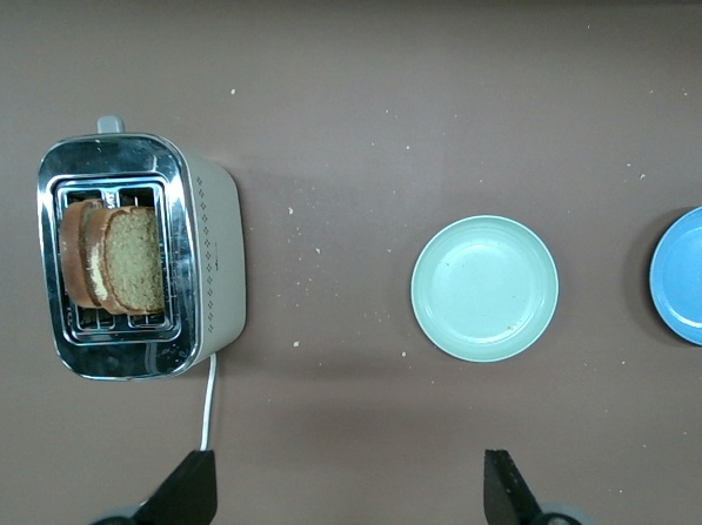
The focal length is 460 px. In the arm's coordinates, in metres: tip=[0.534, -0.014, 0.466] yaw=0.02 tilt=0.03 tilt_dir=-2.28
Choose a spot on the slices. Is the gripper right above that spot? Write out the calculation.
Slices: at (113, 257)
Where the gripper would land: (379, 294)
Gap right in the picture ≈ -0.238 m
Gap up in the picture ≈ 0.067 m
Picture right, in the arm's axes = (cos(yaw), sin(yaw)) = (cos(0.02), sin(0.02)) = (1.000, 0.020)
Picture up, in the arm's axes = (-sin(yaw), cos(yaw)) = (-0.020, 1.000)
Move = gap right × picture right + gap up × picture up = -0.238 × (1.000, 0.020) + 0.067 × (-0.020, 1.000) = (-0.239, 0.062) m
Target = tip + move = (0.534, -0.014) + (-0.239, 0.062) = (0.295, 0.048) m
Length of the move = √((-0.239)² + 0.062²) = 0.247 m
Lined up (within 0.02 m)? 0.247 ≥ 0.02, so no
